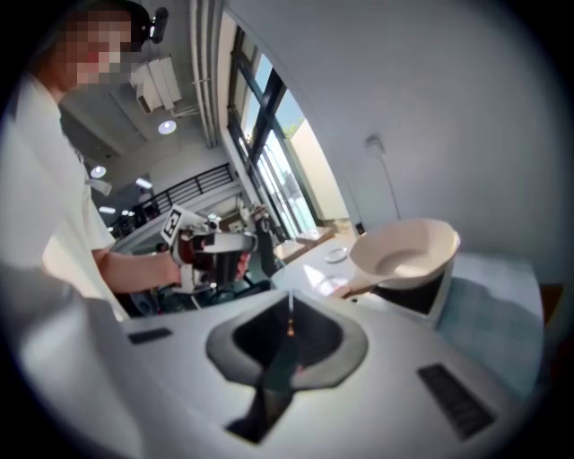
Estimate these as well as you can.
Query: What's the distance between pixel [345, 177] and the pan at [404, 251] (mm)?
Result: 658 mm.
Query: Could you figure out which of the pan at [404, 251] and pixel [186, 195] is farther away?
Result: Pixel [186, 195].
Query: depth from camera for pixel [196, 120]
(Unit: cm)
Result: 398.5 cm.
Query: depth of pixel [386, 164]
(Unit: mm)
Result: 597 mm.
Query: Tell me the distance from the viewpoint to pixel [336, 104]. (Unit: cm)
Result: 64.1 cm.
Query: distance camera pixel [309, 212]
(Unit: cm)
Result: 195.2 cm.
